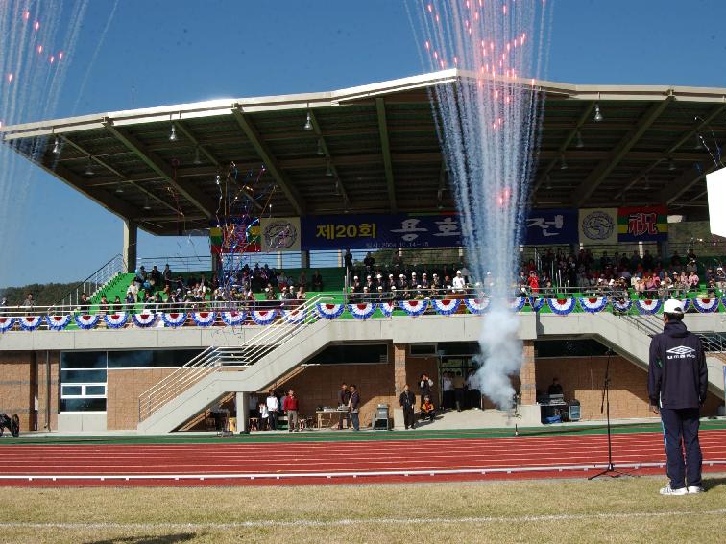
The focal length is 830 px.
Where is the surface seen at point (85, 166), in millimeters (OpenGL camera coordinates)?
(-12115, 4619, -36184)

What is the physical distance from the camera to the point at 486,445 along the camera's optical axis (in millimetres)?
19853

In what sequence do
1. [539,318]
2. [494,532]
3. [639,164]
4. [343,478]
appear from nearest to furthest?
[494,532]
[343,478]
[539,318]
[639,164]

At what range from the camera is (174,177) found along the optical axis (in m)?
36.4

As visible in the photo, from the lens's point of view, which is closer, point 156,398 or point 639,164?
point 156,398

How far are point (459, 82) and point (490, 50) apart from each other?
1525mm

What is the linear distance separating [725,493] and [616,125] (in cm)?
2576

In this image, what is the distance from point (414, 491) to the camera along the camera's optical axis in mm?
10693

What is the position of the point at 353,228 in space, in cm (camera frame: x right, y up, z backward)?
(-44, 208, -3987)

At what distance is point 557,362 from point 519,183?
27.0 ft

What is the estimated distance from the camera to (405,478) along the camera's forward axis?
43.8 ft

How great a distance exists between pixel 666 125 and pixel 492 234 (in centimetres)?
831

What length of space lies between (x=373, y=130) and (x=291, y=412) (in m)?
11.5

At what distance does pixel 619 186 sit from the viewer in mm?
40290

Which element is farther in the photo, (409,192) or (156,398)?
(409,192)

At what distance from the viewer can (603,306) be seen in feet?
96.2

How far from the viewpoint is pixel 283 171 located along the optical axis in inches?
1435

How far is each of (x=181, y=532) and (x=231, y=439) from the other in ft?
54.1

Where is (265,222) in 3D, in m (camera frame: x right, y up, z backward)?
(-4.64, 2.38, -39.43)

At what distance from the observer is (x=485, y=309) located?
28.7 metres

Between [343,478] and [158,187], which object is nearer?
[343,478]

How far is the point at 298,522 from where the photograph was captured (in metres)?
8.26

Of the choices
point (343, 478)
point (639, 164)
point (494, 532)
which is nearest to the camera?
point (494, 532)
